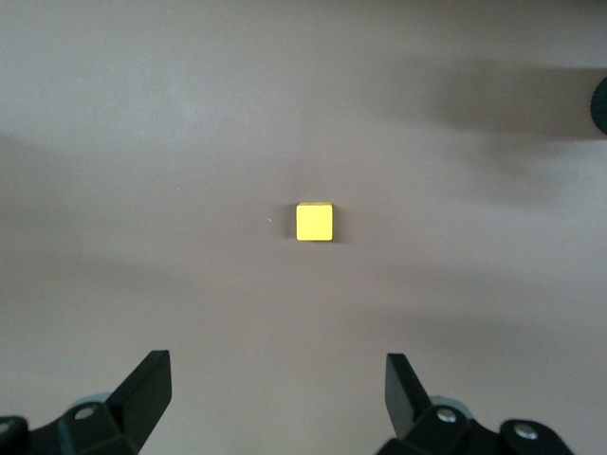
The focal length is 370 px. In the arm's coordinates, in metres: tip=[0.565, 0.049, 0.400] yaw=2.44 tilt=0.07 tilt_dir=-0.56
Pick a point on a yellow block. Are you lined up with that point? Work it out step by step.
Yellow block: at (315, 215)
Spot straight below the gripper: (313, 239)
Offset right in the picture ≈ 0.003 m
Offset up in the picture ≈ 0.033 m
Picture right, in the arm's axes = (cos(yaw), sin(yaw)) = (cos(2.44), sin(2.44)) = (-0.764, 0.645)
Picture up, in the arm's axes = (-sin(yaw), cos(yaw)) = (-0.645, -0.764)
Move = offset right * picture right + offset up * picture up = 0.003 * (-0.764, 0.645) + 0.033 * (-0.645, -0.764) = (-0.024, -0.023) m
Goal = tip + move = (0.565, 0.049) + (-0.024, -0.023) = (0.541, 0.026) m
Length of the move = sqrt((-0.024)^2 + (-0.023)^2) = 0.033 m
Lined up (within 0.02 m)? 0.033 >= 0.02, so no
